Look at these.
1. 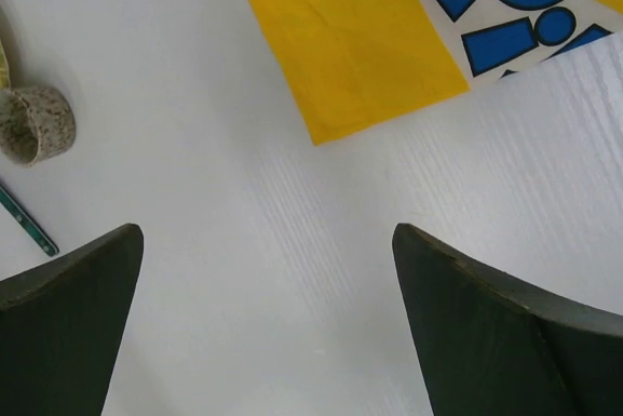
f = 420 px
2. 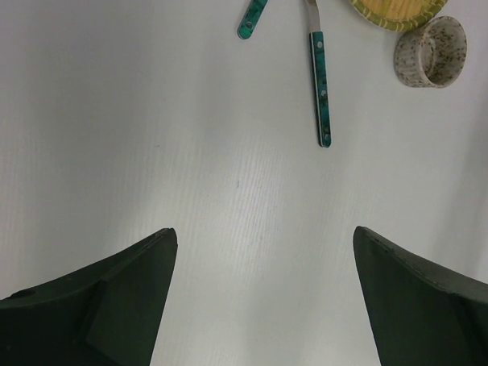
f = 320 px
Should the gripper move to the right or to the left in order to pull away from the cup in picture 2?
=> Left
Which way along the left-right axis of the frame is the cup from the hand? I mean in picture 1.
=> Left
